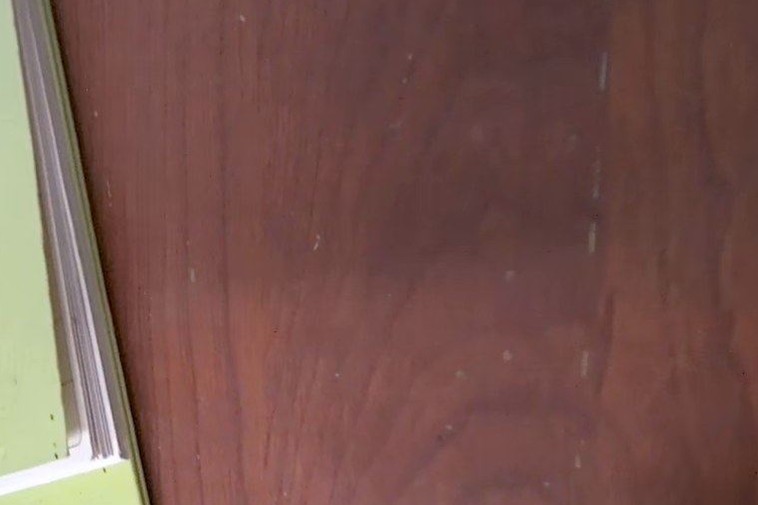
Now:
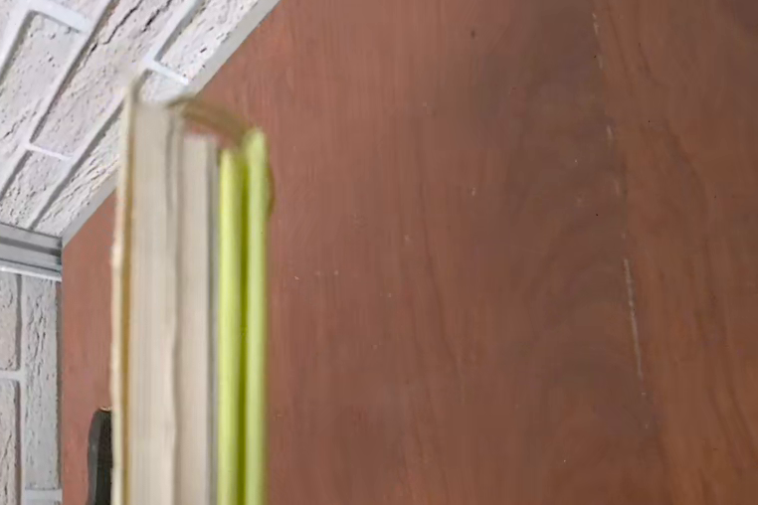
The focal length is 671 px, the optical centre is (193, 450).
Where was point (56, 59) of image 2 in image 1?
out of view
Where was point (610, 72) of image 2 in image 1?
[616, 108]
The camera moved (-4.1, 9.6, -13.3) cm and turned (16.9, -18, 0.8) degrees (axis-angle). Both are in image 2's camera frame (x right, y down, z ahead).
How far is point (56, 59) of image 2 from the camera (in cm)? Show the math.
Match in image 1: out of view, so can't triangulate
Depth ≈ 49.8 cm
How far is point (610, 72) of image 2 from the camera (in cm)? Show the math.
Match in image 1: (616, 108)
Lens distortion: small, but non-square pixels can throw off triangulation
Depth ≈ 22.5 cm
